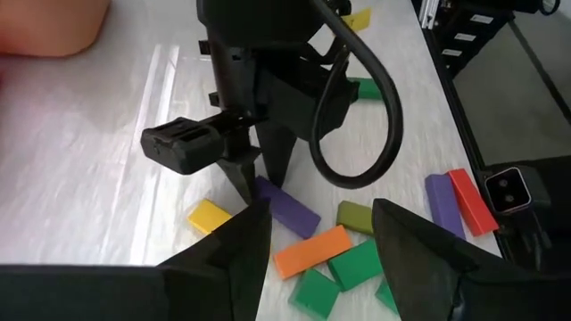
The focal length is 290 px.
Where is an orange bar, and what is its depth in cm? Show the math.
Pixel: (308, 253)
Endpoints: (276, 267), (348, 235)
Span in the image = sqrt((348 - 276)^2 + (267 - 235)^2) = 79 px
Actual span ≈ 7.4 cm
Distance = focal length * actual span / span in the image = 290 * 7.4 / 79 = 27.2 cm
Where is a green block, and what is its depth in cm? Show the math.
Pixel: (316, 291)
Endpoints: (297, 282), (332, 306)
Span in the image = sqrt((332 - 297)^2 + (306 - 282)^2) = 42 px
Actual span ≈ 3.4 cm
Distance = focal length * actual span / span in the image = 290 * 3.4 / 42 = 23.5 cm
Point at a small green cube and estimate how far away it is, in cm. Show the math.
Pixel: (353, 213)
Endpoints: (353, 229), (360, 205)
Span in the image = sqrt((360 - 353)^2 + (229 - 205)^2) = 25 px
Actual span ≈ 2.5 cm
Distance = focal length * actual span / span in the image = 290 * 2.5 / 25 = 29.0 cm
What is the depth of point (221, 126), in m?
0.21
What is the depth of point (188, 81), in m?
0.35
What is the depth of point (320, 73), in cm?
20.6
